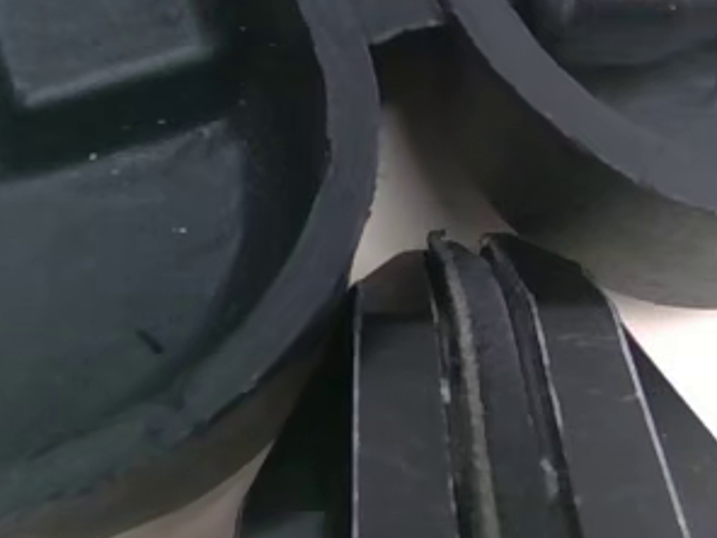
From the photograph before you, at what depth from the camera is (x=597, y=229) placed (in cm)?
8.6

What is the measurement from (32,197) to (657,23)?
6.6 cm

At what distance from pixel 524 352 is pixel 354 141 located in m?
0.022

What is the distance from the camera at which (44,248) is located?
9.9 centimetres

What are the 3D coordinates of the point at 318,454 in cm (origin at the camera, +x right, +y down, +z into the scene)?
(-0.3, 1.3, 6.8)

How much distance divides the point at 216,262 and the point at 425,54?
3.0cm

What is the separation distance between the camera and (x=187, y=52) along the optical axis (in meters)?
0.096

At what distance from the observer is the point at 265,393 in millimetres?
72

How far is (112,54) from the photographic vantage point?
0.313 feet

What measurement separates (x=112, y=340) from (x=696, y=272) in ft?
0.186

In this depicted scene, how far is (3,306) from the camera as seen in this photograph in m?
0.096

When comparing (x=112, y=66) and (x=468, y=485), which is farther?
(x=112, y=66)

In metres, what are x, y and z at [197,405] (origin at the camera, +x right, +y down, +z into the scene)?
(-0.011, 0.009, 0.068)

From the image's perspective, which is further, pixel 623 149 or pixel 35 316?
pixel 35 316

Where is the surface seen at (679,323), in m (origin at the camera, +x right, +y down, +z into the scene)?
(0.035, 0.006, 0.104)

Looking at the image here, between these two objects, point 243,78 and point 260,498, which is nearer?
point 260,498

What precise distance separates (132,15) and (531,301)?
0.051 metres

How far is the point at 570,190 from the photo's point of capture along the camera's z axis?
0.082 metres

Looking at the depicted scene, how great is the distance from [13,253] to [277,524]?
49 millimetres

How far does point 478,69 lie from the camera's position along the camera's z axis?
0.265 feet

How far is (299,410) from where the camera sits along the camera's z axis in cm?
7.2
